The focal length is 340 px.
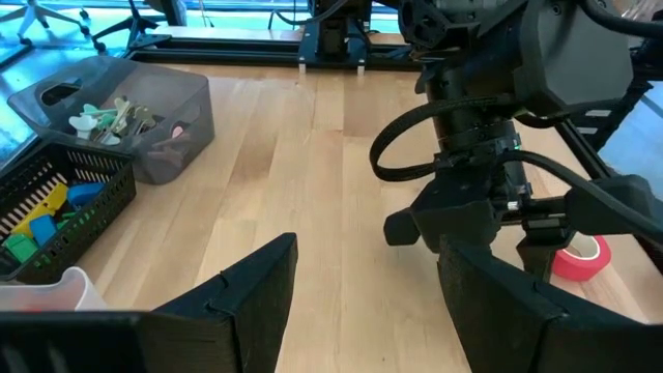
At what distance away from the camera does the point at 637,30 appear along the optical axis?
0.172 metres

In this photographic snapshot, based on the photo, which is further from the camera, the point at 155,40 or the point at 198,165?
the point at 155,40

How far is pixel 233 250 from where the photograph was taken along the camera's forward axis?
347mm

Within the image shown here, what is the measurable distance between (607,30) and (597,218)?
109 millimetres

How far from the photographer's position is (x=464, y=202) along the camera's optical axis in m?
0.210

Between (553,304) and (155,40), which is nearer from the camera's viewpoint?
(553,304)

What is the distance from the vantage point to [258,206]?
390 millimetres

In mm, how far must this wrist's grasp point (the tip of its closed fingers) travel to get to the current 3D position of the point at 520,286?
49

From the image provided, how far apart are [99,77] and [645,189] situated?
61.5 centimetres

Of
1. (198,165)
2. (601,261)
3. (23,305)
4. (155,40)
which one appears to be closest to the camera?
(23,305)

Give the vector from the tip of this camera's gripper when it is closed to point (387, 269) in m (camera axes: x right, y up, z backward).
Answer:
(0.043, -0.061, -0.227)

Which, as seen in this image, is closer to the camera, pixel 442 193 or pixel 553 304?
pixel 553 304

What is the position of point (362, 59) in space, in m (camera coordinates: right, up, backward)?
(0.050, 0.237, -0.608)

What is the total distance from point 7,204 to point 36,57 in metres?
2.837

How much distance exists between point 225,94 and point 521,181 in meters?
0.474

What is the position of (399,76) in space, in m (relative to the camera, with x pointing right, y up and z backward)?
(0.119, 0.209, -0.615)

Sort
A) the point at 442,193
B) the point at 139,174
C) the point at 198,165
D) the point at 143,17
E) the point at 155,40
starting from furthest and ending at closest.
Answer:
the point at 143,17, the point at 155,40, the point at 198,165, the point at 139,174, the point at 442,193

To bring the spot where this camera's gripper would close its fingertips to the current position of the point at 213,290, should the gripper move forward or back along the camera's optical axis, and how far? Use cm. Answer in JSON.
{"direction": "back", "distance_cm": 4.3}

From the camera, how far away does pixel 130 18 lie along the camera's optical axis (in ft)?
8.286

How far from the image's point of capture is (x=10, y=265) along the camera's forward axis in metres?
0.303

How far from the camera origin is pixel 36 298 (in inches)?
10.34

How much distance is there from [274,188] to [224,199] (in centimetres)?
6.0

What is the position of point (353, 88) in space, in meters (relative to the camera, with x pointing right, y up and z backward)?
(0.033, 0.175, -0.581)

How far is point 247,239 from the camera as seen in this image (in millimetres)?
357

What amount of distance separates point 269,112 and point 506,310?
1.625 ft

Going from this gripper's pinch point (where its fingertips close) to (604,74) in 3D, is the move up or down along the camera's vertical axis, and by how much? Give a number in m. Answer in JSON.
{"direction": "up", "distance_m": 0.082}

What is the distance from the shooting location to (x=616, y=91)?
183mm
